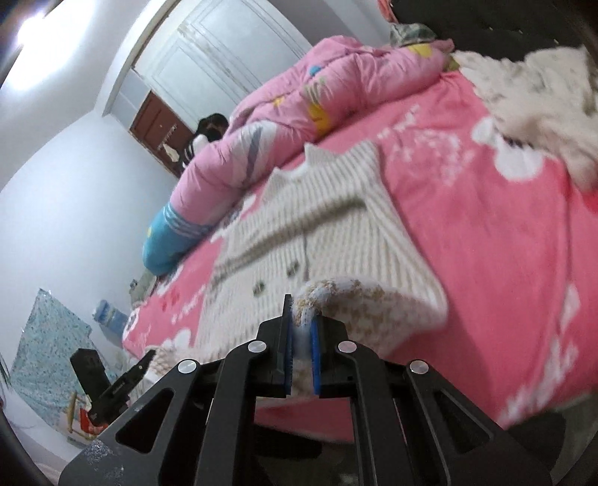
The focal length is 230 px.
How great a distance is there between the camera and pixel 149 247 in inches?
33.51

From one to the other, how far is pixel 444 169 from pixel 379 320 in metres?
0.267

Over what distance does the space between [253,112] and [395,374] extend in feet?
3.378

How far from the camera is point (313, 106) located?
0.720 meters

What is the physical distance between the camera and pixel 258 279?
38.3cm

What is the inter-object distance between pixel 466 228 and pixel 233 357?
25.0cm

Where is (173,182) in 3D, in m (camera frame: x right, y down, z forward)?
(-1.893, -0.893, 2.802)

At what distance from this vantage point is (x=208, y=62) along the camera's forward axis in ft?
5.577

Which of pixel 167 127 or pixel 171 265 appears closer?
pixel 171 265

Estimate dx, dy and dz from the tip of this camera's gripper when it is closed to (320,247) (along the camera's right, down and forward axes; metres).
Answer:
(0.021, -0.033, 0.196)

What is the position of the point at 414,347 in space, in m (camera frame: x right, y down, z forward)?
(0.097, 0.091, 0.173)

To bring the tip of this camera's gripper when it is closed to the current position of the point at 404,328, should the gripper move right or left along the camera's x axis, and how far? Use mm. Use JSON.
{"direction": "right", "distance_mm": 68}

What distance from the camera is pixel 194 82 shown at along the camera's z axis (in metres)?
1.865

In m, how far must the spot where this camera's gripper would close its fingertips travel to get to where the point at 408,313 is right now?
0.070

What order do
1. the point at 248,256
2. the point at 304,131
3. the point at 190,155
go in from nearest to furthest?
the point at 248,256 < the point at 304,131 < the point at 190,155

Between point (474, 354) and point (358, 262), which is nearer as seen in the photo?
point (474, 354)

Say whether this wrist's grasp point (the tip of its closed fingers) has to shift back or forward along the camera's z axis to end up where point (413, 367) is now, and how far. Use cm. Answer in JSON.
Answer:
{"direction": "back", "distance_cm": 6.5}

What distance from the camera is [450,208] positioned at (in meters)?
0.236

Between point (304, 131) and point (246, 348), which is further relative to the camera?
point (304, 131)

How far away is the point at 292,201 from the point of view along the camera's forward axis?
16.67 inches

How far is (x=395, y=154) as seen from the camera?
0.391 meters

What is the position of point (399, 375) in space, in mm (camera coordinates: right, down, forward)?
(34, 47, 68)

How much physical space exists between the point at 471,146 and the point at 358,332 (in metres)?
0.334

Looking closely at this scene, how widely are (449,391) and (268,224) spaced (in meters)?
0.415

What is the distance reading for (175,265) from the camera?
3.122 feet

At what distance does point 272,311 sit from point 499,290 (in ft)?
0.916

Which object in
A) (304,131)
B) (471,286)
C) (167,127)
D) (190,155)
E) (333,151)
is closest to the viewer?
(471,286)
